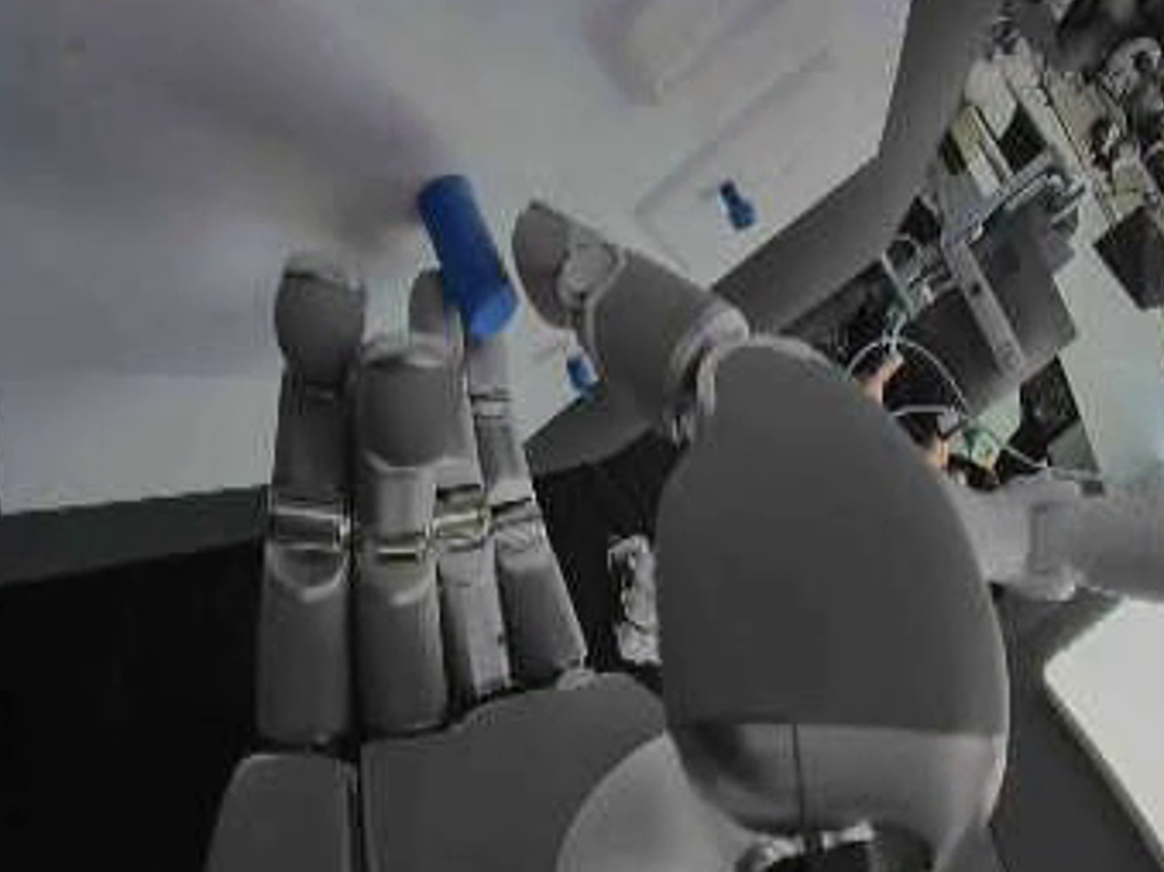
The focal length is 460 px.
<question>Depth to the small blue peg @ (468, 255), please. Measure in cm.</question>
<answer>About 11.6 cm</answer>
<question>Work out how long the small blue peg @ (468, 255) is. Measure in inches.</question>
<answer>About 1.7 in</answer>
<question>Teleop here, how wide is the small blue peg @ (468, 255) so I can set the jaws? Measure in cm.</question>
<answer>About 1.7 cm</answer>
